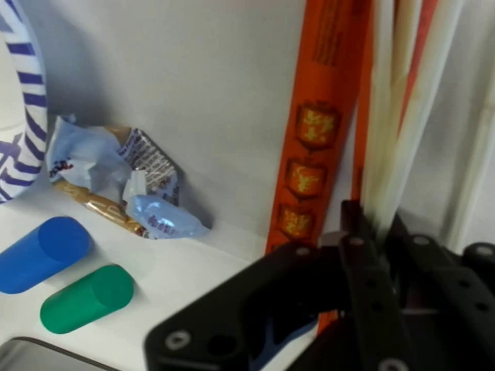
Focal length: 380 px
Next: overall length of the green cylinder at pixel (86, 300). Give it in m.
0.065 metres.
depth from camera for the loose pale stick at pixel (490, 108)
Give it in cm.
15.8 centimetres.
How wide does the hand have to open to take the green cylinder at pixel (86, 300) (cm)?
2.7 centimetres.
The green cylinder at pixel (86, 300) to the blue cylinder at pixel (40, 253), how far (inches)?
1.5 inches.
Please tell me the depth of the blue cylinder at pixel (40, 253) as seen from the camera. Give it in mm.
215 millimetres.
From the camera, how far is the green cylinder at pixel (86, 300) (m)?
0.230 metres.
